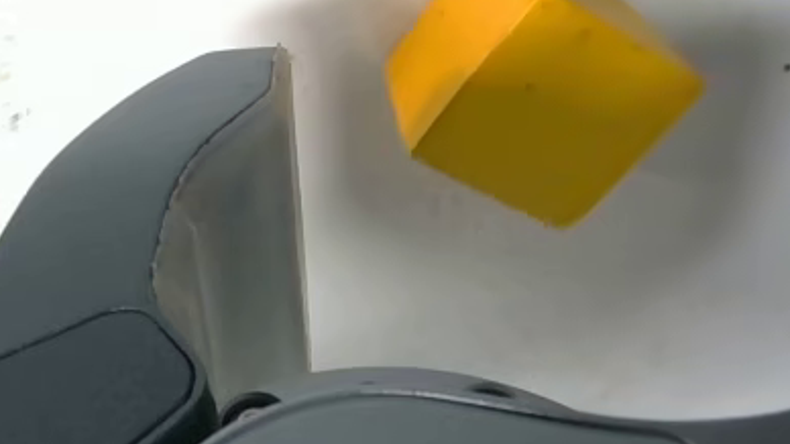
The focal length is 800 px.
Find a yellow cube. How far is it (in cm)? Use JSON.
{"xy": [534, 86], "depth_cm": 14.4}
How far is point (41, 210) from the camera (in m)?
0.087
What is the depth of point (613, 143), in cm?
15.1
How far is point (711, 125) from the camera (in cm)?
19.7
